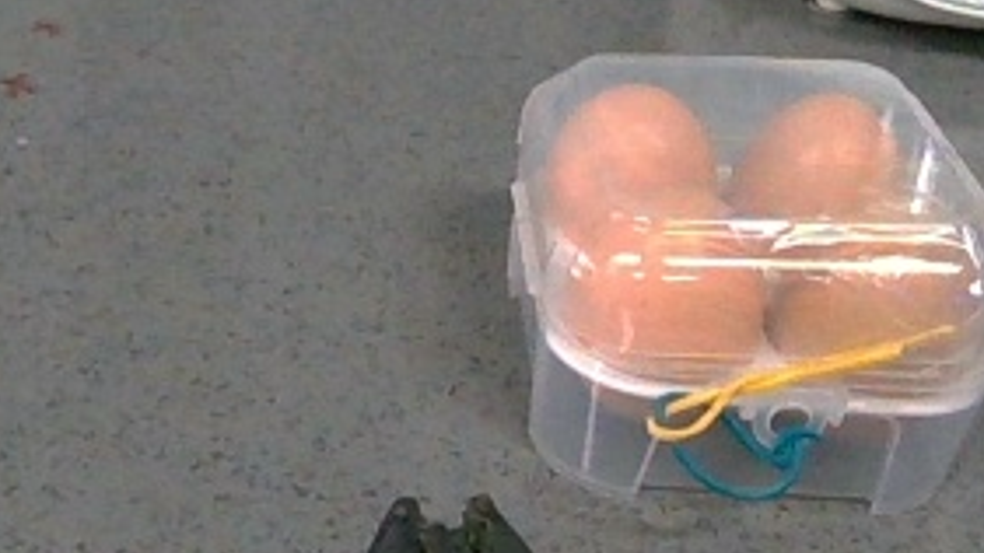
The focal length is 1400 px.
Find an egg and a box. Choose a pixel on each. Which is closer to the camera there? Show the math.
Egg: at (824, 162), depth ≈ 33.0 cm
Box: at (761, 267), depth ≈ 28.8 cm
Depths: 28.8 < 33.0
Closer: box
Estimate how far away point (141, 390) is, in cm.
33.3
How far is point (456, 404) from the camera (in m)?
0.34
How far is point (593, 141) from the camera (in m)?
0.33
